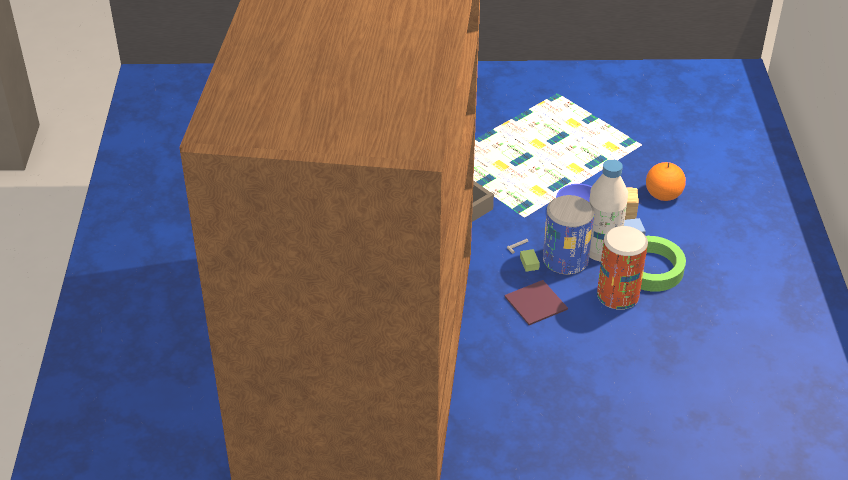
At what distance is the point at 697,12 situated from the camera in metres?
2.511

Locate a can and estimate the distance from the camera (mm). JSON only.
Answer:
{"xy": [568, 234], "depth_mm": 2023}

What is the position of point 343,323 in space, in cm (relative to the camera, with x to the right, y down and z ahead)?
(-9.4, 9.7, 152.3)

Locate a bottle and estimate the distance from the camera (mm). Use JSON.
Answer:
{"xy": [607, 204], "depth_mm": 2027}

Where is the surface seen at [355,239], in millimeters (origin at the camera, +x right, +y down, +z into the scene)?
(-75, -1, 1432)

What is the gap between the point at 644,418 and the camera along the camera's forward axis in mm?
1865

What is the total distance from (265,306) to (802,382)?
850 millimetres

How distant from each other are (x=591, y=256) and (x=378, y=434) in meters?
0.605

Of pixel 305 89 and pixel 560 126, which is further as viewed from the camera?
pixel 560 126

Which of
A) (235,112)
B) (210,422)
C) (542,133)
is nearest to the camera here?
(235,112)

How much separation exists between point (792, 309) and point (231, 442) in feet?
2.952

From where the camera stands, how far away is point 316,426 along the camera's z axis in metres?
1.656

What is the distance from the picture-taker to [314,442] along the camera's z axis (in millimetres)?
1678

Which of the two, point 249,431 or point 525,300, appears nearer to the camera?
point 249,431

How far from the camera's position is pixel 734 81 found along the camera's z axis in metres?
2.479

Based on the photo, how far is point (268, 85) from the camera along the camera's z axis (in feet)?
4.813

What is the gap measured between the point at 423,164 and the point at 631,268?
0.689 meters

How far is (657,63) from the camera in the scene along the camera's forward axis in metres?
2.523

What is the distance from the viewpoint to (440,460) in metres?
1.788
